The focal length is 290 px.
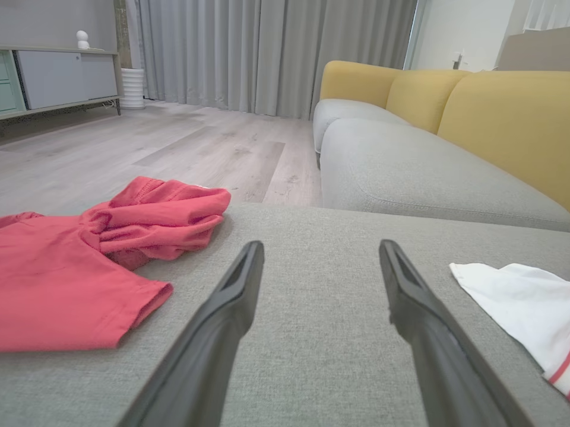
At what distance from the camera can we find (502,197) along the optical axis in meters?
0.607

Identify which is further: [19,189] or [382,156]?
[19,189]

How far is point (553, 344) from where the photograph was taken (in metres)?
0.191

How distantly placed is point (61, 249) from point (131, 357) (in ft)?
0.371

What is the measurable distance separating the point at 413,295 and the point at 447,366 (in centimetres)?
2.1

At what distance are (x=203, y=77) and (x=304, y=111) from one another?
1.235 metres

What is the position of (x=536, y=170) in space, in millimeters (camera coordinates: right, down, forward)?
(762, -134, 794)

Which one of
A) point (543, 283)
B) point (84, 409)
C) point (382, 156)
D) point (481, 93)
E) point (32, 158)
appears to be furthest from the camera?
point (32, 158)

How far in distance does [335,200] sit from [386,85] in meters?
2.246

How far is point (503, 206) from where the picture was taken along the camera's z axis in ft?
1.905

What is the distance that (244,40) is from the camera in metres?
3.374

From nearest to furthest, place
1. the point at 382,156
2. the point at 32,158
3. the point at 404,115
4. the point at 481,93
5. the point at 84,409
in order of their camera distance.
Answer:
the point at 84,409, the point at 382,156, the point at 481,93, the point at 32,158, the point at 404,115

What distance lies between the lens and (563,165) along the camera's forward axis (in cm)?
70.0

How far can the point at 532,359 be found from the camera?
0.186 m

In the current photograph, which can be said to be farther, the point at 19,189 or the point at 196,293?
the point at 19,189

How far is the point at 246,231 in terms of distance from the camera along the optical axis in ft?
1.116

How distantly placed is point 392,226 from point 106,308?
1.054ft

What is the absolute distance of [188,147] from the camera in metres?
2.013

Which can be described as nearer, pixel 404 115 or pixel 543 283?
pixel 543 283

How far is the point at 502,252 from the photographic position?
0.322 meters

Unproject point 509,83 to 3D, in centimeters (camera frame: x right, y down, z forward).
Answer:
(84.5, -49.8, 101.0)

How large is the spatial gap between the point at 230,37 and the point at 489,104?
10.172ft

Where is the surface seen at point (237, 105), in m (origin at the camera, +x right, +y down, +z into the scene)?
(-0.570, -1.316, 3.680)
